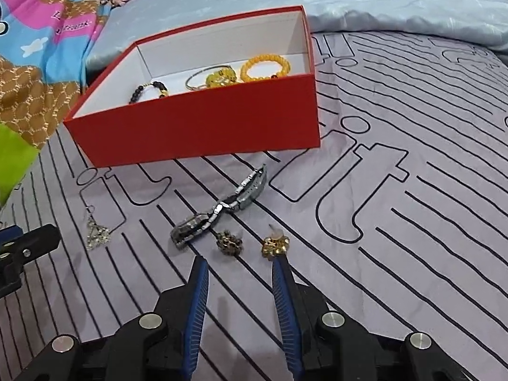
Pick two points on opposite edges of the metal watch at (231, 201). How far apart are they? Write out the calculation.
Physical size ~ 8.3 cm
Edge pixels: (173, 243), (267, 176)
Size in pixels = sqrt((267 - 173)**2 + (243 - 176)**2) = 115 px
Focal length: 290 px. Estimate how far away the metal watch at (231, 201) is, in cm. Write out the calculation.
Distance from the camera = focal length * physical size / size in pixels = 290 * 8.3 / 115 = 20.9 cm
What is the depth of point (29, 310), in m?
0.193
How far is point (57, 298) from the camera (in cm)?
19.6
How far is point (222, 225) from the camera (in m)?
0.206
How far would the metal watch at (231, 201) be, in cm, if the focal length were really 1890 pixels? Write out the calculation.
Distance from the camera = focal length * physical size / size in pixels = 1890 * 8.3 / 115 = 136.4 cm
